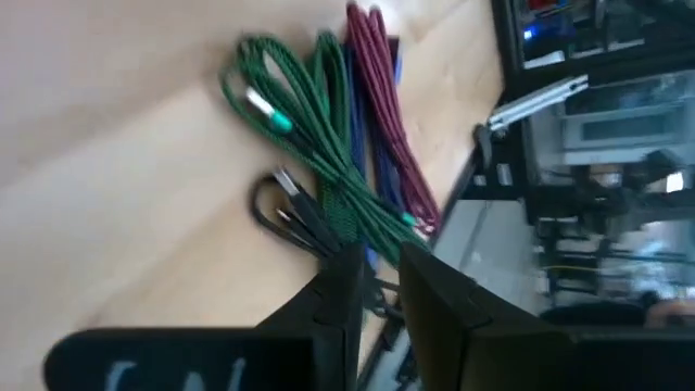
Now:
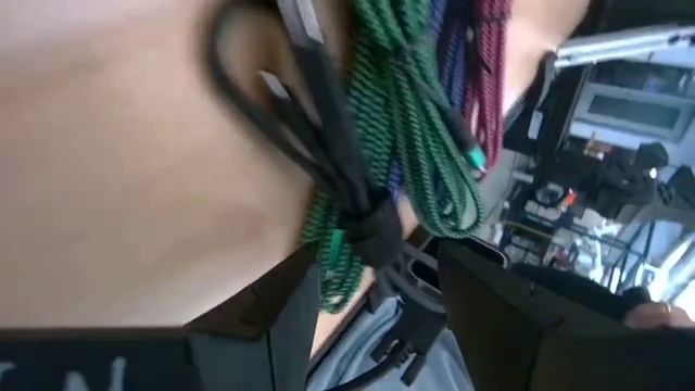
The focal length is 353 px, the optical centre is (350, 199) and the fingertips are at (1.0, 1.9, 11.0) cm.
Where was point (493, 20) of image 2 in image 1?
[397, 141]
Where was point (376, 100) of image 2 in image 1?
[340, 206]
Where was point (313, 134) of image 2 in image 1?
[309, 232]
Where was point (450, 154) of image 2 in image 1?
[389, 223]
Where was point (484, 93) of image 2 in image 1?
[410, 180]
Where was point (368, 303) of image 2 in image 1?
[384, 342]
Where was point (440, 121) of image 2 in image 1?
[377, 206]
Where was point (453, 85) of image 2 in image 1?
[390, 181]
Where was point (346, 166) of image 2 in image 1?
[331, 244]
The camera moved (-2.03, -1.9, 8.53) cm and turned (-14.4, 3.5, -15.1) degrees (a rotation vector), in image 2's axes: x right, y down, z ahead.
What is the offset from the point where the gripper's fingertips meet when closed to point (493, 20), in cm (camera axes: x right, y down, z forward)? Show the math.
Match in image 1: (397, 141)
Lens distortion: small
With the camera's turn undone = (397, 141) rotated by (14.4, -3.5, 15.1) degrees = (404, 59)
Shift in x = 404 − 493 = -89 px
Pixels from centre = 404 − 350 = 54 px
Depth = (focal length × move right − pixels from centre × move ahead) ÷ shift = (353 × (-2.03) − 54 × 8.53) ÷ (-89) = (-716.59 − 460.62) ÷ (-89) = -1177.21 ÷ (-89) = 13.2 cm
Right of the camera = (x − centre x) × depth ÷ focal length = (493 − 350) × 13.2 ÷ 353 = 5.3 cm
Down from the camera = (y − centre y) × depth ÷ focal length = (20 − 199) × 13.2 ÷ 353 = -6.7 cm
From the fingertips = (right, down, depth) − fingertips = (5.3, -6.7, 13.2) − (1.0, 1.9, 11.0) = (4.3, -8.6, 2.2) cm
Would closing now pinch that exact spot? no
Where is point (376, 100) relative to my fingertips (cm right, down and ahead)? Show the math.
Match in image 1: (340, 206)
Lens distortion: small
With the camera's turn undone = (340, 206) rotated by (14.4, -3.5, 15.1) degrees = (328, 111)
Shift in x = 328 − 376 = -48 px
Pixels from centre = 328 − 350 = -22 px
Depth = (focal length × move right − pixels from centre × move ahead) ÷ shift = (353 × (-2.03) − (-22) × 8.53) ÷ (-48) = (-716.59 − (-187.66)) ÷ (-48) = -528.93 ÷ (-48) = 11.0 cm
Right of the camera = (x − centre x) × depth ÷ focal length = (376 − 350) × 11.0 ÷ 353 = 0.8 cm
Down from the camera = (y − centre y) × depth ÷ focal length = (100 − 199) × 11.0 ÷ 353 = -3.1 cm
From the fingertips = (right, down, depth) − fingertips = (0.8, -3.1, 11.0) − (1.0, 1.9, 11.0) = (-0.2, -5.0, 0.0) cm
Would closing now pinch that exact spot? no
